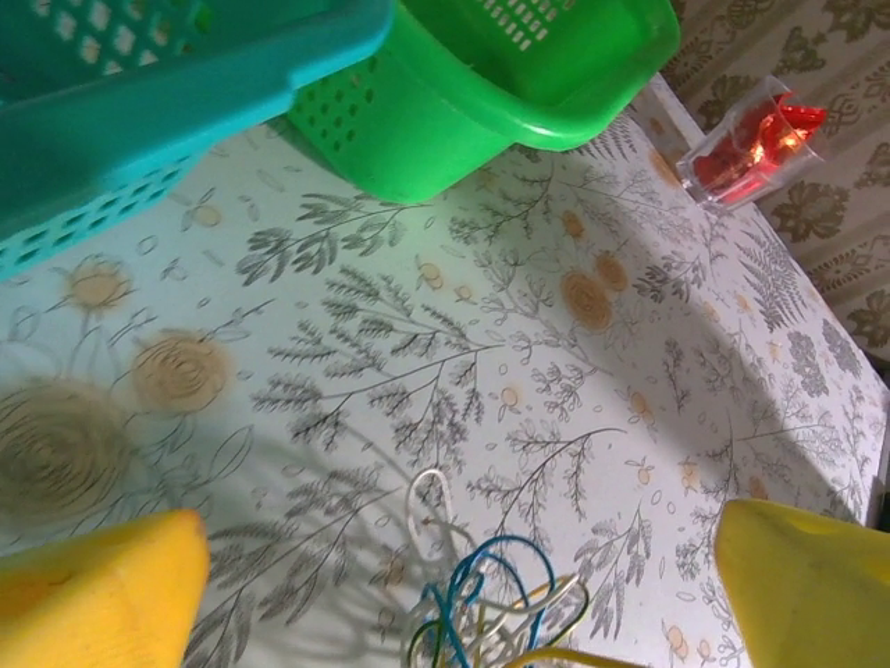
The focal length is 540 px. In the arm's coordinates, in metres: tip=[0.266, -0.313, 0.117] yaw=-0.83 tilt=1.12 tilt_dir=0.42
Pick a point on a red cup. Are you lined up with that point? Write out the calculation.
Red cup: at (751, 139)
Where the gripper would land if lowered vertically: (283, 596)
Error right in the picture ~ 0.292 m
Error up in the picture ~ 0.331 m
Picture right, in the arm's axes = (cos(yaw), sin(yaw)) = (cos(-0.83), sin(-0.83)) = (0.675, -0.738)
Picture up, in the arm's axes = (-sin(yaw), cos(yaw)) = (0.738, 0.675)
Move = error right * picture right + error up * picture up = 0.292 * (0.675, -0.738) + 0.331 * (0.738, 0.675) = (0.441, 0.008) m
Target = tip + move = (0.266, -0.313) + (0.441, 0.008) = (0.707, -0.305) m
Distance to move = sqrt(0.441**2 + 0.008**2) = 0.441 m
Lined up (within 0.02 m)? 0.441 >= 0.02, so no
